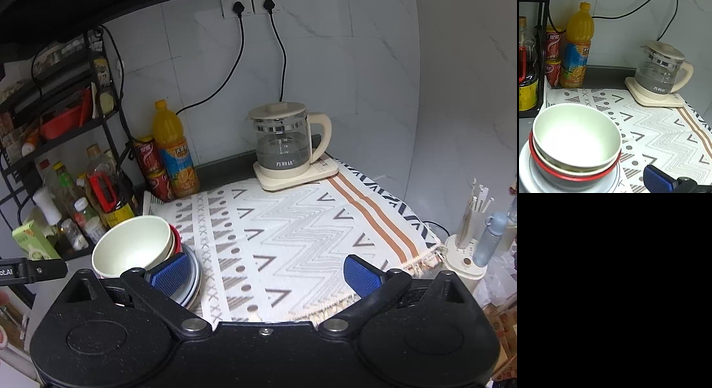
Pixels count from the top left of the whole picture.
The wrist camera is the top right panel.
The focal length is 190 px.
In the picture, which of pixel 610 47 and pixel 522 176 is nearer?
pixel 522 176

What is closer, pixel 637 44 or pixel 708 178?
pixel 708 178

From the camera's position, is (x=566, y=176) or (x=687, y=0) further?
(x=687, y=0)

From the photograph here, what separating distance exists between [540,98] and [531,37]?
155 mm

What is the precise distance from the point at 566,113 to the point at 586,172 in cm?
13.5

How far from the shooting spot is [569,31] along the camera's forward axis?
532 mm

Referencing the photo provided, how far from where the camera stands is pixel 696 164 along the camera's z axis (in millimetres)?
513

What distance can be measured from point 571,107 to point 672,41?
601 millimetres

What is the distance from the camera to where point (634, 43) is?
0.732m

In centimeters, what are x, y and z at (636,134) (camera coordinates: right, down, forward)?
(5.9, 10.5, 53.8)

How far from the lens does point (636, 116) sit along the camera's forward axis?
24.00 inches

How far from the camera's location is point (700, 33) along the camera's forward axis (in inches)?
32.69

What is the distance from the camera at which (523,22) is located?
375mm

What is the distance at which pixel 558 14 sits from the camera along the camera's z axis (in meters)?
0.550

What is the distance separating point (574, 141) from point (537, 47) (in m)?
0.251

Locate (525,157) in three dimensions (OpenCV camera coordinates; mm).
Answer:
(-173, 117, 334)

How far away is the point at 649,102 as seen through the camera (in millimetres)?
656
